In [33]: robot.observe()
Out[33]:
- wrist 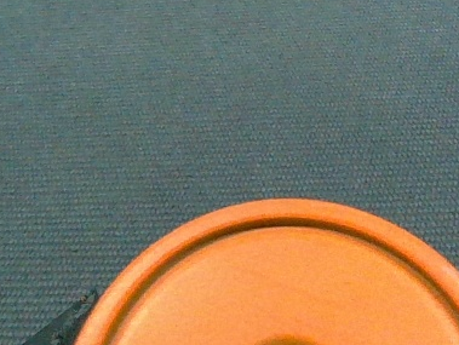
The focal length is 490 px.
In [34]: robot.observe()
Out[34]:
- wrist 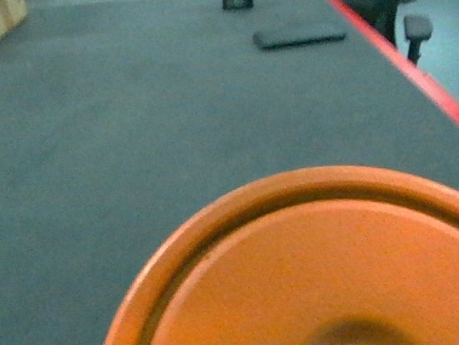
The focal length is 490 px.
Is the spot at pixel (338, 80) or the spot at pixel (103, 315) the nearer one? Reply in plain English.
The nearer to the camera, of the spot at pixel (338, 80) and the spot at pixel (103, 315), is the spot at pixel (103, 315).
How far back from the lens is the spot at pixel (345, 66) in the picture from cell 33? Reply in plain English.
The spot at pixel (345, 66) in the picture from cell 33 has a depth from the camera of 19.5 centimeters.
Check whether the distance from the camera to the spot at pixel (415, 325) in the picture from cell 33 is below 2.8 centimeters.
Nope.
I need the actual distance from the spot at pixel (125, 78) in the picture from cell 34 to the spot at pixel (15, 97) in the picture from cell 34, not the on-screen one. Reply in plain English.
The actual distance between the spot at pixel (125, 78) in the picture from cell 34 and the spot at pixel (15, 97) in the picture from cell 34 is close to 18.4 centimeters.
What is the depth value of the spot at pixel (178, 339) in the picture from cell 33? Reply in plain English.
From the lens, the spot at pixel (178, 339) in the picture from cell 33 is about 6.5 centimeters away.
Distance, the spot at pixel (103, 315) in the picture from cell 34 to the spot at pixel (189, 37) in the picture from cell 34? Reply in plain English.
The distance separating the spot at pixel (103, 315) in the picture from cell 34 and the spot at pixel (189, 37) in the picture from cell 34 is roughly 75.2 centimeters.
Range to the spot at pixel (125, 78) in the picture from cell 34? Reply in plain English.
The spot at pixel (125, 78) in the picture from cell 34 lies at roughly 87.0 centimeters from the camera.
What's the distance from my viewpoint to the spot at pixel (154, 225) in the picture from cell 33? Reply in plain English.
Seen from the camera, the spot at pixel (154, 225) in the picture from cell 33 lies at a depth of 15.3 centimeters.
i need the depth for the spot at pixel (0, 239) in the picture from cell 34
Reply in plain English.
The depth of the spot at pixel (0, 239) in the picture from cell 34 is 49.9 centimeters.
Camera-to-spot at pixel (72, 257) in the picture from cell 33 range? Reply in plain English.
The spot at pixel (72, 257) in the picture from cell 33 lies at roughly 14.9 centimeters from the camera.
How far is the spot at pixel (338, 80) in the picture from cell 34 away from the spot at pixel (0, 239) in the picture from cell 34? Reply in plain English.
The Euclidean distance from the spot at pixel (338, 80) in the picture from cell 34 to the spot at pixel (0, 239) in the picture from cell 34 measures 55.5 centimeters.
